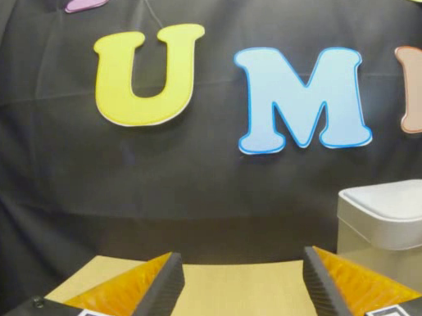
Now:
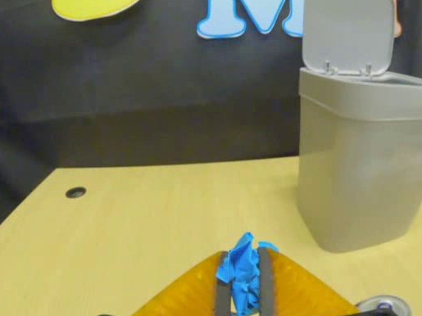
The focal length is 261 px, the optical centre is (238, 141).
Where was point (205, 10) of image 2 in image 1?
[246, 123]
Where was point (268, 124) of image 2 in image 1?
[305, 231]
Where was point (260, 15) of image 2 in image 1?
[298, 128]
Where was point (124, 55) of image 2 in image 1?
[169, 163]
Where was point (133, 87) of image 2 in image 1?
[178, 194]
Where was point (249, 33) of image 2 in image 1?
[288, 148]
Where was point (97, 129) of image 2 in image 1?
[141, 229]
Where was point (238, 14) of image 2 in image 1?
[278, 129]
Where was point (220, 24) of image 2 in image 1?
[261, 140]
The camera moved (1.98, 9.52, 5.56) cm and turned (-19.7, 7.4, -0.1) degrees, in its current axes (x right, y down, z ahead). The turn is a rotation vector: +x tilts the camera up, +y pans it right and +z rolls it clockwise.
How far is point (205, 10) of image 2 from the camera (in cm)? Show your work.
Same point in image 1: (246, 123)
Lens distortion: too large to triangulate
Depth ≈ 63.6 cm
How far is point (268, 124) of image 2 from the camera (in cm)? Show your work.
Same point in image 1: (305, 231)
Lens distortion: too large to triangulate
Depth ≈ 79.2 cm
